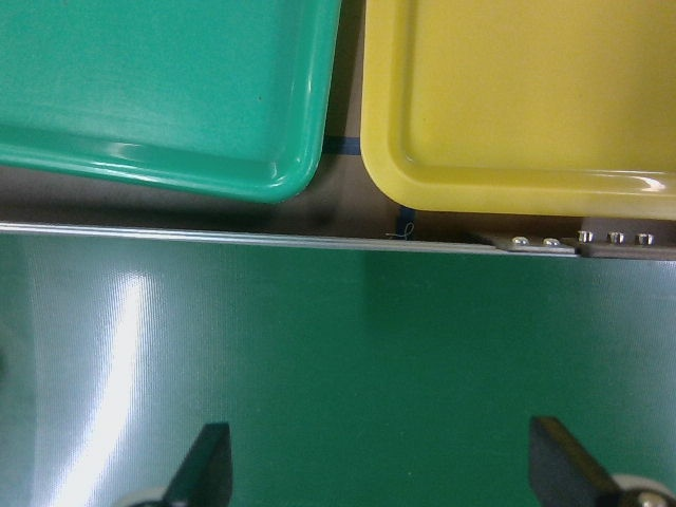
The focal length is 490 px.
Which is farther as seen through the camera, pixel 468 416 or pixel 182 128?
pixel 182 128

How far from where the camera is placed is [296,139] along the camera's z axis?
0.265 meters

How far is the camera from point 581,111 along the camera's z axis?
27.6 cm

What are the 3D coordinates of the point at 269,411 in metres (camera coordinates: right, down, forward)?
(-0.033, 0.075, 0.234)

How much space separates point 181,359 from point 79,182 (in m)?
0.129

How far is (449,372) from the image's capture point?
231 millimetres

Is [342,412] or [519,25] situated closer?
[342,412]

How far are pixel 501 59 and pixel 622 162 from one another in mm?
92

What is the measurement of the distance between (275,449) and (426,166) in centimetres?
16.9

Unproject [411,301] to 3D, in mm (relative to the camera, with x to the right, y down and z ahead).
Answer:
(32, 22, 224)

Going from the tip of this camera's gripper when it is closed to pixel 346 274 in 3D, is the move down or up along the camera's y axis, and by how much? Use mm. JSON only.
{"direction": "up", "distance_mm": 48}

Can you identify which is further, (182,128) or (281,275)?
(182,128)

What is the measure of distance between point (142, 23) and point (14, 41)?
7.1 cm

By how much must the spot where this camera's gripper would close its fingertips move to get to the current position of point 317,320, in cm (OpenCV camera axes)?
(-2.2, -2.7, 6.5)

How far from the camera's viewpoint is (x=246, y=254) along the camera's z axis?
8.63 inches

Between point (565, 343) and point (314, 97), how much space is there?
0.564 feet

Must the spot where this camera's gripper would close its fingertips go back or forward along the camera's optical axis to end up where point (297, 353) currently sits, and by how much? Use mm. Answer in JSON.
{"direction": "forward", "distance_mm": 68}

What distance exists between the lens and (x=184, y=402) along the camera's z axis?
0.763ft

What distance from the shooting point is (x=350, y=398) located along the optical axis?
23.3 cm

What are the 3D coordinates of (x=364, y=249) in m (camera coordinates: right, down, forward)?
(0.011, -0.002, 0.220)

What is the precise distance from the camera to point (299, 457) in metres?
0.238

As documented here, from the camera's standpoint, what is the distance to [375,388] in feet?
0.761

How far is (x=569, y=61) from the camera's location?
271mm

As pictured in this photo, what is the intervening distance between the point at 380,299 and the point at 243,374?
0.241 ft

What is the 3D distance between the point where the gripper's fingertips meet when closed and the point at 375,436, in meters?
0.083
